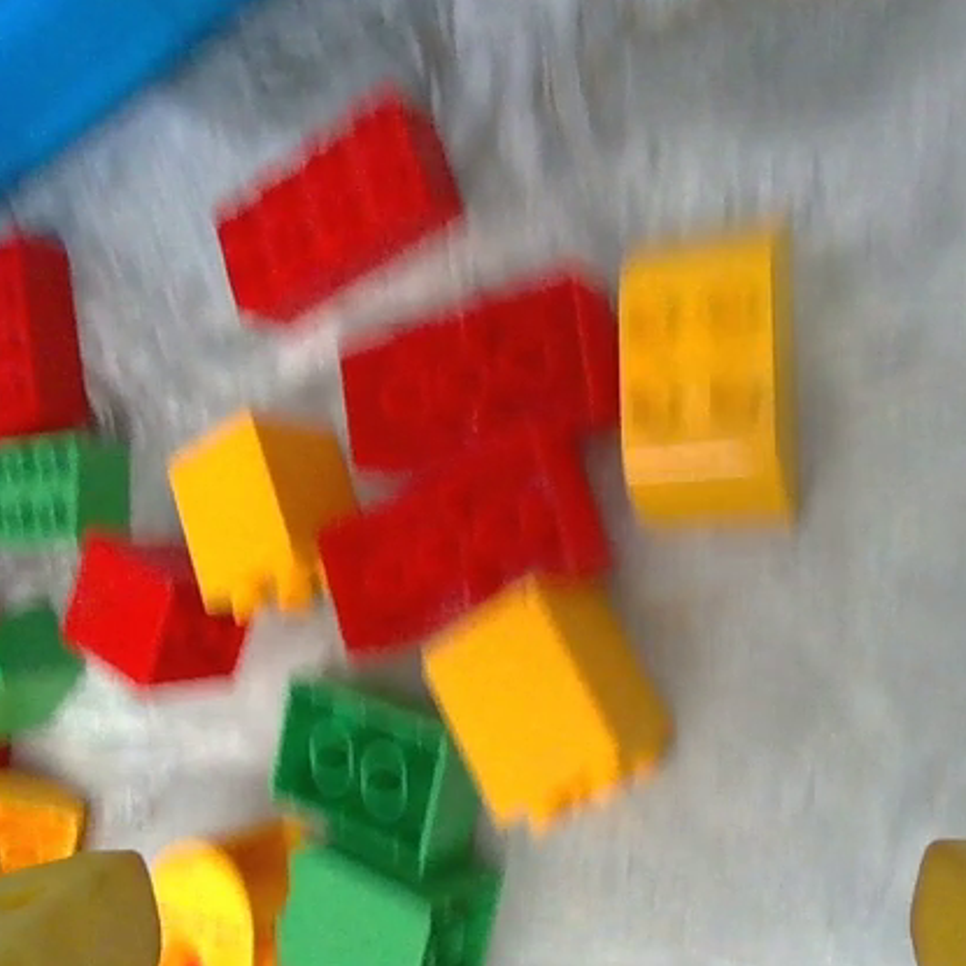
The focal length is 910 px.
Q1. TCP to the yellow brick at pixel (706, 308), side/vertical/depth components?
A1. Right 3.5 cm, then up 3.8 cm, then forward 11.2 cm

Q2. What's the horizontal offset of the red lego at pixel (371, 187) from the tool tip in this view?
A2. Left 3.8 cm

Q3. How much further along its pointing direction must the tool tip go to reach the level of the green brick at pixel (19, 673)?
A3. About 16.2 cm

Q4. What forward advance puts the fingertips level with the red lego at pixel (371, 187)?
A4. About 16.8 cm

Q5. Left or right: where is the green brick at pixel (19, 673) relative to the jaws?
A5. Left

Q6. How far do you have to raise or lower the gripper, in its own frame, to point straight at the red lego at pixel (371, 187)?
A6. Up 5.7 cm

